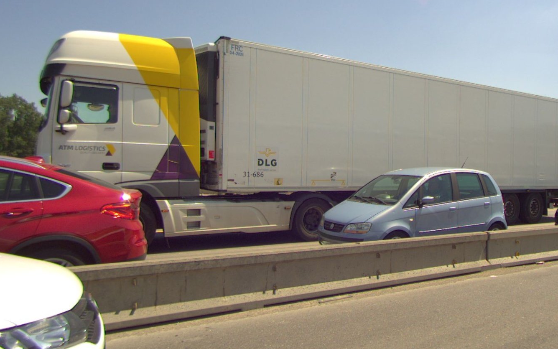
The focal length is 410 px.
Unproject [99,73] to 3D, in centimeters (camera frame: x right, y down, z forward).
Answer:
(-303, -165, 744)

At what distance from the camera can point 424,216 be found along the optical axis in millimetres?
6716

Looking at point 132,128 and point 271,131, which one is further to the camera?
point 271,131

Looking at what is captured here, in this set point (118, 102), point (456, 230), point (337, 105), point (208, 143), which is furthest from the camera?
point (337, 105)

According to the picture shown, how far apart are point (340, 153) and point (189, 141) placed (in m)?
3.38

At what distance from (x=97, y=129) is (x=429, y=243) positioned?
18.9 ft

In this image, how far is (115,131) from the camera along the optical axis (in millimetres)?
7498

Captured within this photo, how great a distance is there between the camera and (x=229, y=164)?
327 inches

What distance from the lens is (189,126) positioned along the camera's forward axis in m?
8.02

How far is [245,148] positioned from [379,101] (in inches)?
141

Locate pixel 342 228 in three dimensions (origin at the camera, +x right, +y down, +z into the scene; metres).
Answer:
(1.05, 0.86, 6.69)

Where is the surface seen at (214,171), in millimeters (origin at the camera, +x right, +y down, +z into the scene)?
(-1326, -59, 8874)

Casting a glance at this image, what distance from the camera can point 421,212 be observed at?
6702mm

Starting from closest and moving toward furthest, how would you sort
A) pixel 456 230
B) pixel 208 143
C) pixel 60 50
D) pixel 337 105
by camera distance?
pixel 456 230 < pixel 60 50 < pixel 208 143 < pixel 337 105

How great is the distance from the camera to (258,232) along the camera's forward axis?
32.2 feet

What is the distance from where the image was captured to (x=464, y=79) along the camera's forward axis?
11.1m

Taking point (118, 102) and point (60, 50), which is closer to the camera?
point (60, 50)

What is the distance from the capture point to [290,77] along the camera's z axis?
8778 millimetres

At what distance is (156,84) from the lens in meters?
7.78

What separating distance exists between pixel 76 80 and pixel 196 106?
196 centimetres

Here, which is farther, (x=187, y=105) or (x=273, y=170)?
(x=273, y=170)

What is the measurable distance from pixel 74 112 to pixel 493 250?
7.17 meters

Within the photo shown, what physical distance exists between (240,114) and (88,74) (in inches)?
104
